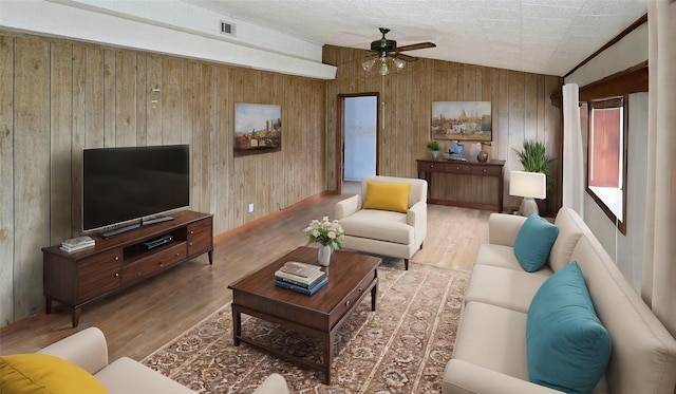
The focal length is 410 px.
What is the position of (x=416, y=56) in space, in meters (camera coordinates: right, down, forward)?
(1.35, -2.41, 7.11)

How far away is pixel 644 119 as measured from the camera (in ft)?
8.66

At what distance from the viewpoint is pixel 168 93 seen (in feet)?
14.8

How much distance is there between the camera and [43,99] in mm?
3287

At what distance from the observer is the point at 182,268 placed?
4.32 meters

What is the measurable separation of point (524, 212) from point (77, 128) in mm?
5384

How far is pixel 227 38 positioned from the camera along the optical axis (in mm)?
5035

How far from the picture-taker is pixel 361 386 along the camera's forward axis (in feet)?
8.00

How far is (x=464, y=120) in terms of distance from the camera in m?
7.35

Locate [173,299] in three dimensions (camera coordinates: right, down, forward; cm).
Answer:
(-142, 89, 360)

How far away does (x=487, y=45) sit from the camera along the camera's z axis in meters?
4.53

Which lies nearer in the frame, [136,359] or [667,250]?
[667,250]

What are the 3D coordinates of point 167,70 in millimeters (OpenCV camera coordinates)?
(-1834, -1363, 4461)

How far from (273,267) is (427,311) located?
1.30m

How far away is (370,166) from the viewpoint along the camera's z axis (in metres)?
10.6

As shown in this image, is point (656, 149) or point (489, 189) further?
point (489, 189)

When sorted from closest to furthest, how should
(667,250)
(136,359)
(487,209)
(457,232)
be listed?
(667,250) → (136,359) → (457,232) → (487,209)

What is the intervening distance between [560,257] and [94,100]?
3.98 metres

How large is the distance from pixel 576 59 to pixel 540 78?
2.48 meters

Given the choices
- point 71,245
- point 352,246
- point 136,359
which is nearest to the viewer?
point 136,359

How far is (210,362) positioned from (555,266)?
2407 millimetres

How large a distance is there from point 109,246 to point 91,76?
60.2 inches

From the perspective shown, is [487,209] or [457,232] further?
[487,209]
